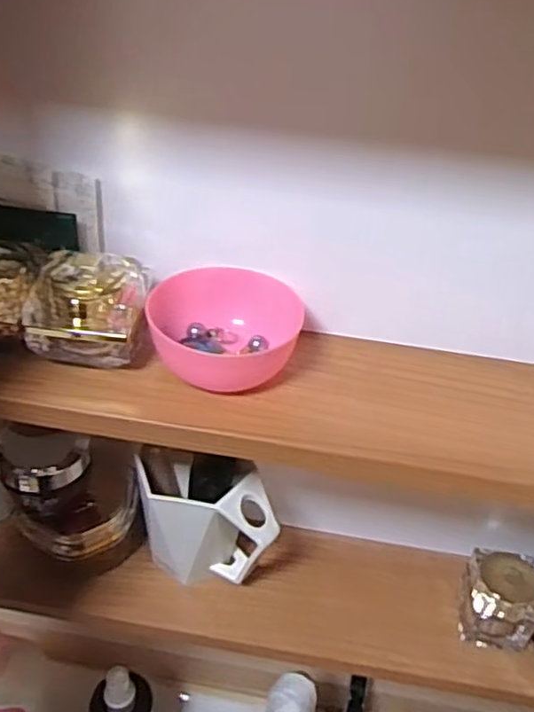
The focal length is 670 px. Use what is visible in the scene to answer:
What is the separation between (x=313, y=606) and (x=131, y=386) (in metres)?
0.24

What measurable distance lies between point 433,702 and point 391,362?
522 millimetres

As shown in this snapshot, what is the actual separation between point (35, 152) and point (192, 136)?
8.8 centimetres

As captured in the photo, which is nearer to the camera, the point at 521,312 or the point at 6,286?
the point at 6,286

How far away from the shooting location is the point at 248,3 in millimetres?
338

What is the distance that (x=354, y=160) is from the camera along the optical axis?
398 millimetres

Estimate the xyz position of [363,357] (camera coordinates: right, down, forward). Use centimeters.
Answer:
(5.9, 0.1, 41.3)

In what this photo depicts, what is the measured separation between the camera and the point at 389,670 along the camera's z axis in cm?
46.9

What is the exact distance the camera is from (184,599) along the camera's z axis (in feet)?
1.60

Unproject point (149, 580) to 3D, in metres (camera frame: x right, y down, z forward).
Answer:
(-0.087, 0.166, 0.501)

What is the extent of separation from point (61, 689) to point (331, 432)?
0.54 m

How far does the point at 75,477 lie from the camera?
457 millimetres

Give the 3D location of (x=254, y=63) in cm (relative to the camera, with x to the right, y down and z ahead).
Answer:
(-0.7, -15.9, 36.0)

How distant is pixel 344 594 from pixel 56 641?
361 millimetres

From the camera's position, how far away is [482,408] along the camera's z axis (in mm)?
384

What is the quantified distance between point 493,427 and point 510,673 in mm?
205

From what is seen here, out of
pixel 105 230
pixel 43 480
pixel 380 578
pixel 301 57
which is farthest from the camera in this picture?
pixel 380 578

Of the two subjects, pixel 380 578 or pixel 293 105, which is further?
pixel 380 578

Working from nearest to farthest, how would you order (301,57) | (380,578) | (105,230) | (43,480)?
1. (301,57)
2. (105,230)
3. (43,480)
4. (380,578)

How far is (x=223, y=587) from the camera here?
1.647 feet

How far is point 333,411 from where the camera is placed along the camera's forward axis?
1.223 feet

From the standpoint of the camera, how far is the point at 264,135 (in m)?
0.39

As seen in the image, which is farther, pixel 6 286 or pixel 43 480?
pixel 43 480
